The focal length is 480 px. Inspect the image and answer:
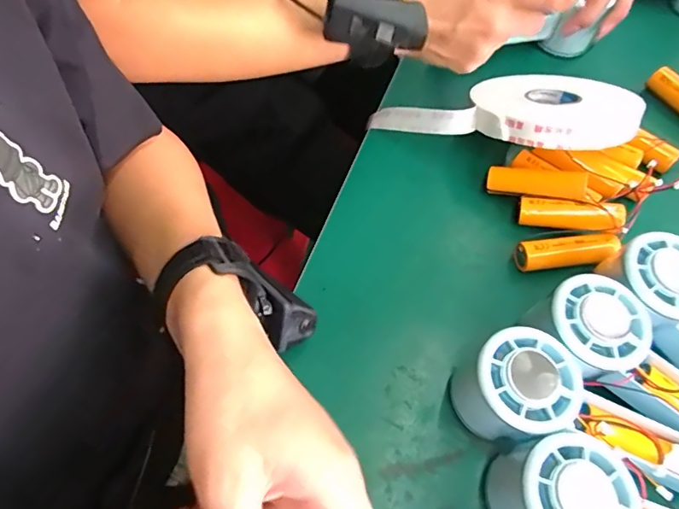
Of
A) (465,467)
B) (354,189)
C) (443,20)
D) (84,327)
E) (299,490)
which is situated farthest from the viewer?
(354,189)

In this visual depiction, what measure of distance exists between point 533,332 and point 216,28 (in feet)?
1.001

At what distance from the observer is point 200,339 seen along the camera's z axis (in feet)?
0.730

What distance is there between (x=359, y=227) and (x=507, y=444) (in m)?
0.197

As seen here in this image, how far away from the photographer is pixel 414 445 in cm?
30.4

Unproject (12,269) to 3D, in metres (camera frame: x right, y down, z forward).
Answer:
(-0.140, 0.006, 0.203)

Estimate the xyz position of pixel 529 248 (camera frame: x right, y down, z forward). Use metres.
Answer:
(0.137, -0.005, 0.353)

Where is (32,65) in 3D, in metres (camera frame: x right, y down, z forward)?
(-0.142, -0.087, 0.220)

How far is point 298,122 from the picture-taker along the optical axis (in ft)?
1.969

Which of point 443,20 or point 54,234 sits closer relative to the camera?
point 54,234

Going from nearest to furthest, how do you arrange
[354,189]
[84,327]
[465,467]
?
[84,327], [465,467], [354,189]

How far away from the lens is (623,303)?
290 millimetres

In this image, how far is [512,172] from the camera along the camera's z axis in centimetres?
38.2

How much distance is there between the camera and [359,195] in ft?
1.377

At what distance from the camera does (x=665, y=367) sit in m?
0.294

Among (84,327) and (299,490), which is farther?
(84,327)

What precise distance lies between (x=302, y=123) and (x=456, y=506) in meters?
0.456

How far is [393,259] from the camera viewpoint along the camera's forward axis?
39.5 centimetres

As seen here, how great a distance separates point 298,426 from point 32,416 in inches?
5.35

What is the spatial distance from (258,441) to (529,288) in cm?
24.5

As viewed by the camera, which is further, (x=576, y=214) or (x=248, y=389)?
(x=576, y=214)

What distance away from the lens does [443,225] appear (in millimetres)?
402

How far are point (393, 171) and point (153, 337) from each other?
0.238 meters
